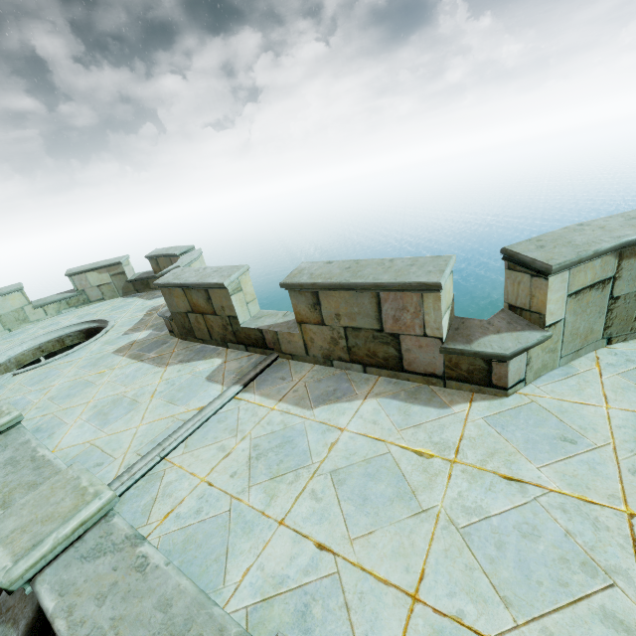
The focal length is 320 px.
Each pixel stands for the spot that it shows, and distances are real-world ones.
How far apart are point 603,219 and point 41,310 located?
1667 centimetres

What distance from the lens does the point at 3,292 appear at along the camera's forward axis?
37.8 ft

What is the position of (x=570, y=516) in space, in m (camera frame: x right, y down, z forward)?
(1.96, 1.53, 2.46)

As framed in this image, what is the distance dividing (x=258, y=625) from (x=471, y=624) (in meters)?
1.43

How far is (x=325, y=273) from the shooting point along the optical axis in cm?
452

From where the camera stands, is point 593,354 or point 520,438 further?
point 593,354

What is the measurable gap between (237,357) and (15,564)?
3805 millimetres

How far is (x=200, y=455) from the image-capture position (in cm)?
391

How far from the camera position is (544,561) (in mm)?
2238

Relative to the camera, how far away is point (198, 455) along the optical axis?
3914 mm

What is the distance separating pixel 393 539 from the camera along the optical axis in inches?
102

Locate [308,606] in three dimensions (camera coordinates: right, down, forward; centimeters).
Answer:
(-7, 208, 229)

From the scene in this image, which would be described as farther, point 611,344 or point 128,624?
point 611,344

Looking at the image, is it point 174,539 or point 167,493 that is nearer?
point 174,539

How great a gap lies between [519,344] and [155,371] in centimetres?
615

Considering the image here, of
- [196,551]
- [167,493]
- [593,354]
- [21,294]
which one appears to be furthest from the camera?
[21,294]

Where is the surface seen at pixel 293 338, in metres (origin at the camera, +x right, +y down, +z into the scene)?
(-0.40, 0.34, 5.25)

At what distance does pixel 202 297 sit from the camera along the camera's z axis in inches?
244

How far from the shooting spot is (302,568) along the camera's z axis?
2.52m

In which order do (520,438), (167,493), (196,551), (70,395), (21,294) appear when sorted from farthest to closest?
(21,294) → (70,395) → (167,493) → (520,438) → (196,551)

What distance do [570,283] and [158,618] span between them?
4.87 meters

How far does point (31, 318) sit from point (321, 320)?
43.9 ft

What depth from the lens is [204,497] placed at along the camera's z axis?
3.34 meters
